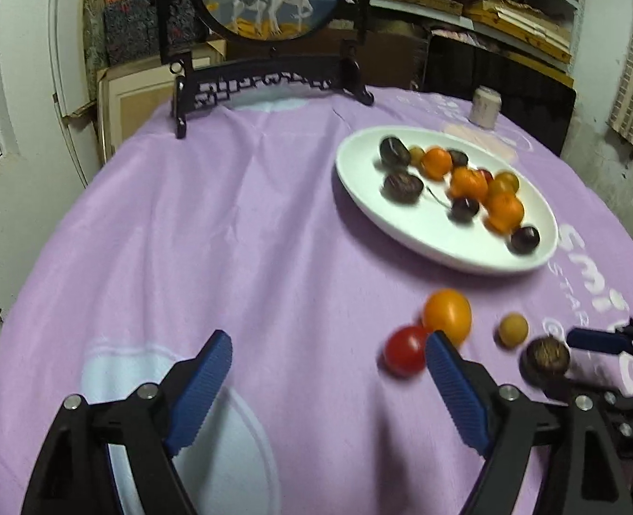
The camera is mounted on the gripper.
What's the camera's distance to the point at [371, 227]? 25.8 cm.
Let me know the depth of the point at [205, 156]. 34.7 cm.
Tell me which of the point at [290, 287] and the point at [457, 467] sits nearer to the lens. The point at [457, 467].
